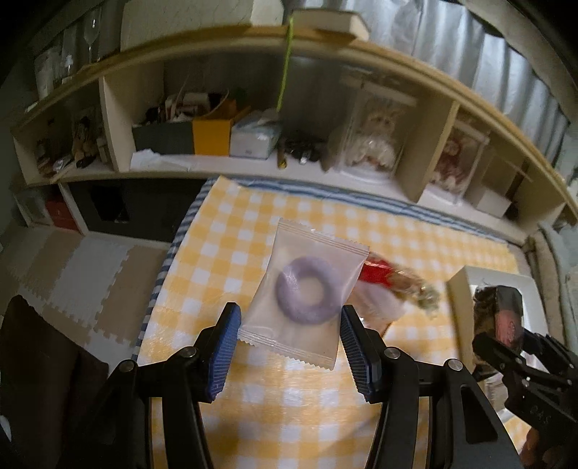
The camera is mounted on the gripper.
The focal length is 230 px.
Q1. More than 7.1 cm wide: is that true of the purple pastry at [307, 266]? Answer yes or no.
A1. No

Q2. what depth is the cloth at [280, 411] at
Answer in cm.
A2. 19 cm

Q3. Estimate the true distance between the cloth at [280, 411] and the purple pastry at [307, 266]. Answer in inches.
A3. 7 in

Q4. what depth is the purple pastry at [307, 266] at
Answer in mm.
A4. 132 mm

